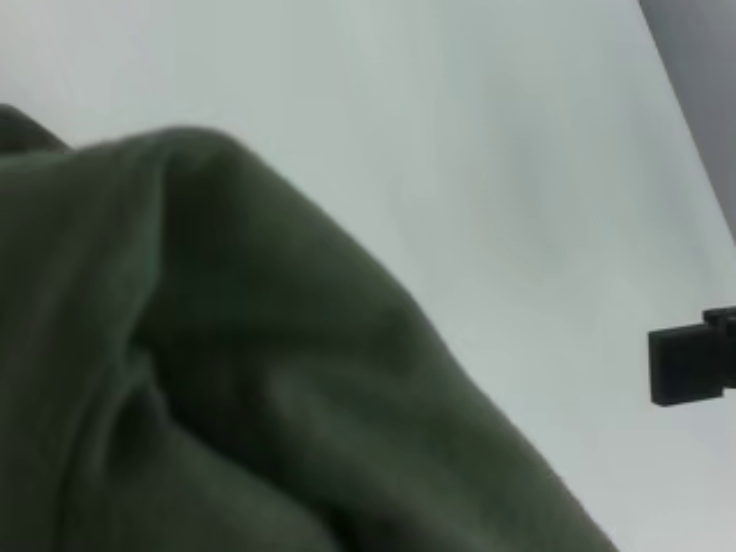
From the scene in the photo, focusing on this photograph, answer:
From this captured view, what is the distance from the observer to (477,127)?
51.5cm

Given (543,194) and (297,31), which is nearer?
(297,31)

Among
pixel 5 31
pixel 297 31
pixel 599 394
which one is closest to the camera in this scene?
pixel 5 31

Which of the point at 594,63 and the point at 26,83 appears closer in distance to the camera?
the point at 26,83

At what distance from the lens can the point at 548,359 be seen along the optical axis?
1.679 ft

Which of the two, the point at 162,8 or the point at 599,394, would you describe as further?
the point at 599,394

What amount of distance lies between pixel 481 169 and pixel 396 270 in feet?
0.248

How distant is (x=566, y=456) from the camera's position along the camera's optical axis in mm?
504

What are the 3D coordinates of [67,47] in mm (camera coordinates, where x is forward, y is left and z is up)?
(362, 78, 60)

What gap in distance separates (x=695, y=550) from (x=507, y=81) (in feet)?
0.647

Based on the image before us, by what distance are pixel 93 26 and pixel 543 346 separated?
21.7cm

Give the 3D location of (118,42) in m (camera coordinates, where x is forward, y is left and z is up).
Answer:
(0.377, 0.068, 0.064)

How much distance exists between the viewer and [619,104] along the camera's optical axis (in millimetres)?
615

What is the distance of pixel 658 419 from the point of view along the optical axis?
56.6 cm

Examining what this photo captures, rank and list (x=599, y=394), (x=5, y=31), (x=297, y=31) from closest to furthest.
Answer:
(x=5, y=31), (x=297, y=31), (x=599, y=394)

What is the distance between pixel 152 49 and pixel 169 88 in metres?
0.012

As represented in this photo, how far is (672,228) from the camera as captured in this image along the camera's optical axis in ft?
2.047

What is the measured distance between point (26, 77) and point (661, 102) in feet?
1.234

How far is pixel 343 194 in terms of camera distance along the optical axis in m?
0.439

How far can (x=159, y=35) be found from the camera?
0.391 m

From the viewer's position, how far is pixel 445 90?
1.654 feet

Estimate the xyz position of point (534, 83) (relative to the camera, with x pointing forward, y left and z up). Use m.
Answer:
(0.558, -0.066, 0.077)

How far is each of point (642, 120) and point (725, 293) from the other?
9.0 centimetres
